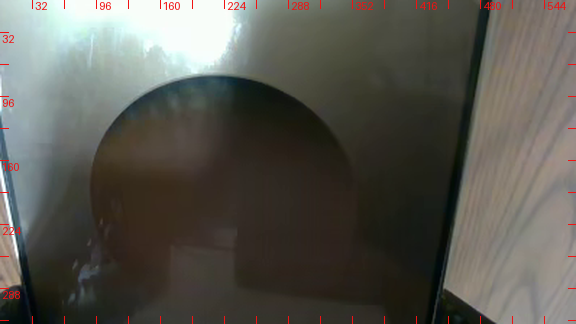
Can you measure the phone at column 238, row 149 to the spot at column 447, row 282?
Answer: Roughly 355mm.
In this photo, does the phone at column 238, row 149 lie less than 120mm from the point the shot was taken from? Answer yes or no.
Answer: Yes.
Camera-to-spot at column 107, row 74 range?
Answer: Roughly 72mm.
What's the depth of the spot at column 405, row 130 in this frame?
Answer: Roughly 79mm.
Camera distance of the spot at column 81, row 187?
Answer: Roughly 79mm.
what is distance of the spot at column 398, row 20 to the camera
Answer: Roughly 73mm.
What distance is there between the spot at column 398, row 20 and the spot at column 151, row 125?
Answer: Roughly 42mm.
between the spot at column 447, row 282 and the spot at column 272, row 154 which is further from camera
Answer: The spot at column 447, row 282.
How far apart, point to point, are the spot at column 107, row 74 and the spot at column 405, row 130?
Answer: Roughly 49mm.
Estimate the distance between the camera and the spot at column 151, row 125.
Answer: Roughly 76mm.
